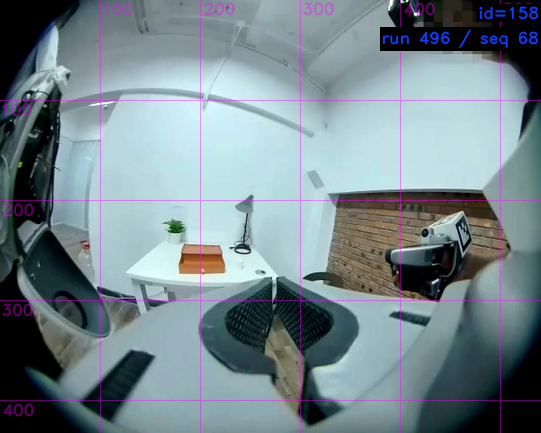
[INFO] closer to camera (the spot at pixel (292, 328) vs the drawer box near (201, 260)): the spot at pixel (292, 328)
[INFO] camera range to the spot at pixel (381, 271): 85.6 cm
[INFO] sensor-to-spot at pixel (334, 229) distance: 143.9 cm
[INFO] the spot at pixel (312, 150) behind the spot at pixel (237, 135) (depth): 35.6 cm
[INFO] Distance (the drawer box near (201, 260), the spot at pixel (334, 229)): 139.5 cm
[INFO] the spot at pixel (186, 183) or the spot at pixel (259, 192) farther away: the spot at pixel (259, 192)
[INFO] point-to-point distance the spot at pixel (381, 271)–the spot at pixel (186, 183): 186.4 cm
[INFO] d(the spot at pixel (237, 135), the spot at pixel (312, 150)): 91.5 cm
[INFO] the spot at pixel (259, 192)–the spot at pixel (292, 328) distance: 121.2 cm
